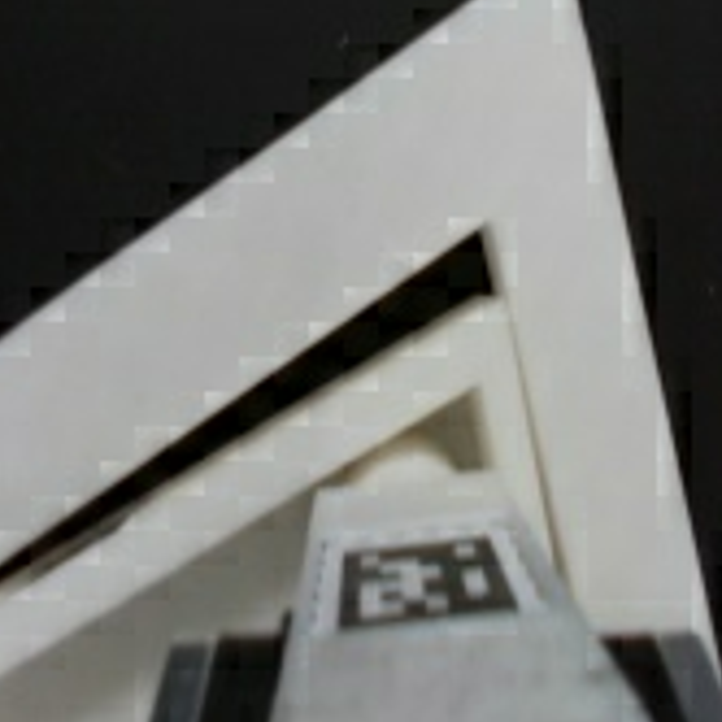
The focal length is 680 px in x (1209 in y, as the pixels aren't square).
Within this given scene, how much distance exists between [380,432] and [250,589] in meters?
0.03

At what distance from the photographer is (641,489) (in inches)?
4.53

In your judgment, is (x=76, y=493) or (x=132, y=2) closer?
(x=76, y=493)

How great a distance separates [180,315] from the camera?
0.387 feet

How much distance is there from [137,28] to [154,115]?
1.1cm

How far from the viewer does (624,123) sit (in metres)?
0.14

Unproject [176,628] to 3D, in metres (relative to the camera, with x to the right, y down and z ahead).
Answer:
(-0.033, 0.027, 0.126)

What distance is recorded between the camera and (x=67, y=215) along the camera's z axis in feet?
0.48

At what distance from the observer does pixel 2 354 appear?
0.396ft

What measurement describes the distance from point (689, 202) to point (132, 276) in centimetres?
10.8

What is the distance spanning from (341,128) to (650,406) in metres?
0.06

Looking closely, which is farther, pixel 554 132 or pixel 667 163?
pixel 667 163

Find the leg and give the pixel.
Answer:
[424, 598]

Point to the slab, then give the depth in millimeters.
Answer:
[458,184], 113 millimeters

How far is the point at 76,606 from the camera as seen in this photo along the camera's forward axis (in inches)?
4.77

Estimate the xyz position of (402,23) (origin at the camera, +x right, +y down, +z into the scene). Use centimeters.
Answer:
(0.8, -3.9, 13.9)

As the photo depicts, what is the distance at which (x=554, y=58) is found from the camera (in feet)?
0.36

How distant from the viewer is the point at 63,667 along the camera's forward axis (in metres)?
0.13
